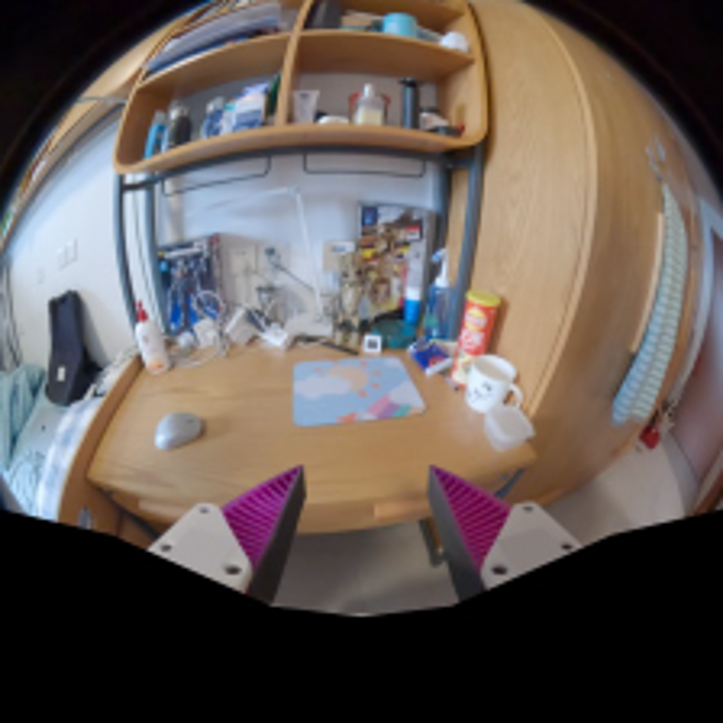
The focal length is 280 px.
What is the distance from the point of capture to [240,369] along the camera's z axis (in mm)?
649

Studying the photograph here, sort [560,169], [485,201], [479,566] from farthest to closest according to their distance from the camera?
[485,201]
[560,169]
[479,566]

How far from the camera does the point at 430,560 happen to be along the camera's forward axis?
33.69 inches

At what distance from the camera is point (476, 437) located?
0.490 metres

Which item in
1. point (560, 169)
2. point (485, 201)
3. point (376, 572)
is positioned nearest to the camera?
point (560, 169)

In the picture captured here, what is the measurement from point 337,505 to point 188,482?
251 millimetres

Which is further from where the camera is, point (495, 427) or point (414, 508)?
point (495, 427)

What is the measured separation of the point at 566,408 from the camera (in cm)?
49.8

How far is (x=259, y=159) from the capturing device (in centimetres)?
59.8

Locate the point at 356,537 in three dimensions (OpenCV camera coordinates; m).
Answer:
(-0.022, 0.700, 0.961)

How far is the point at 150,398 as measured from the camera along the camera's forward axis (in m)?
0.529

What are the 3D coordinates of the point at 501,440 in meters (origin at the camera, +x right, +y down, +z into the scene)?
(0.247, 0.142, 0.443)

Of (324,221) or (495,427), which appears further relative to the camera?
(324,221)

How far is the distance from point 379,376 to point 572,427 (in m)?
0.538

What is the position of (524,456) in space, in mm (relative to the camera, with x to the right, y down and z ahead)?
(306, 181, 447)

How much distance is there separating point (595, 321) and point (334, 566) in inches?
43.43

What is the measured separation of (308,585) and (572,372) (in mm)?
1058

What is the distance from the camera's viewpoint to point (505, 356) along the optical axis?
0.554m

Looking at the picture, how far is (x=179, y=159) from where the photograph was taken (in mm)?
386

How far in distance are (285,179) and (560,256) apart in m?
0.697

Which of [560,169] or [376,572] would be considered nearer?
[560,169]

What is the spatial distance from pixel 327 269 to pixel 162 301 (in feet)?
1.718

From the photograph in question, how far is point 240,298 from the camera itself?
32.04 inches
